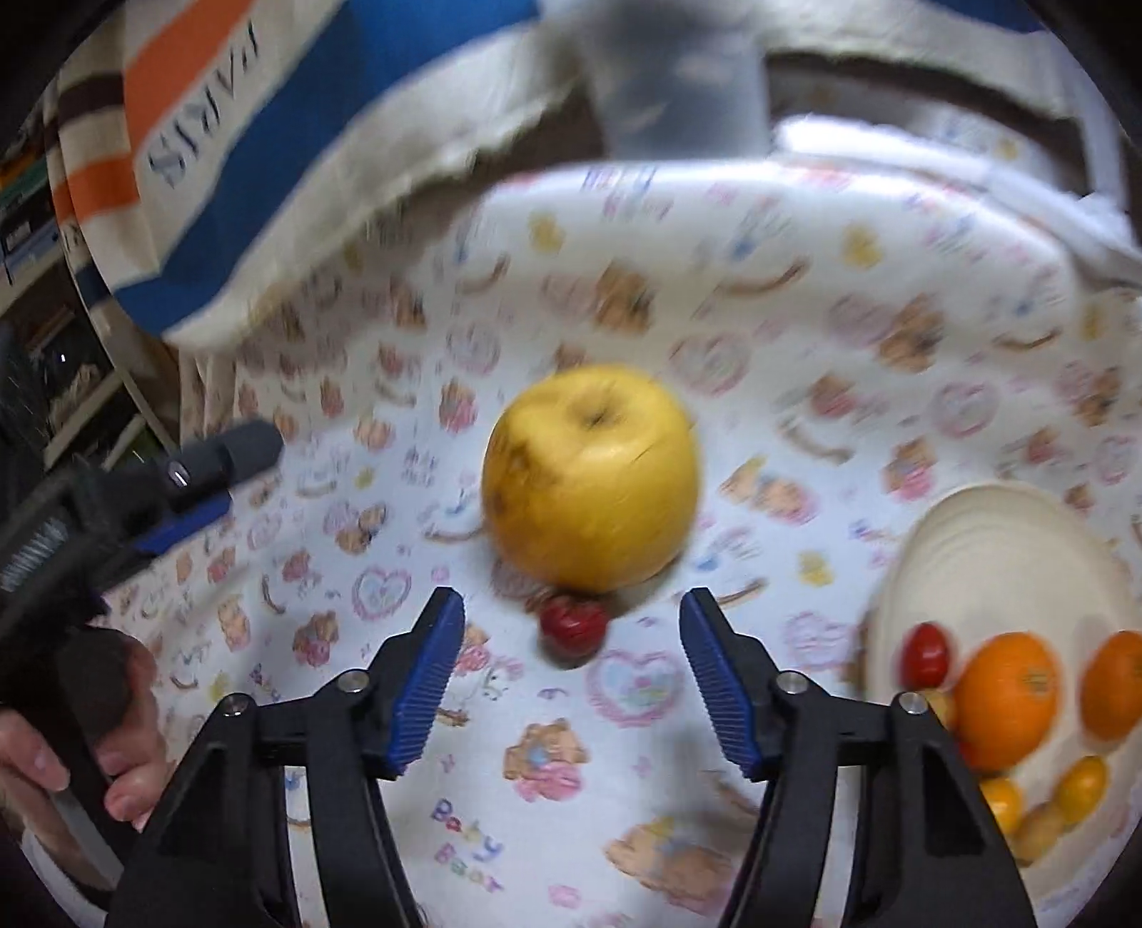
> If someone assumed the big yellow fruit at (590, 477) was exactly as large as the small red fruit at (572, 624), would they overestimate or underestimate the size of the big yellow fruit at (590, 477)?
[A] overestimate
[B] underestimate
B
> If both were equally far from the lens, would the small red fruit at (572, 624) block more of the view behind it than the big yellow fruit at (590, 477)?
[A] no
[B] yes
A
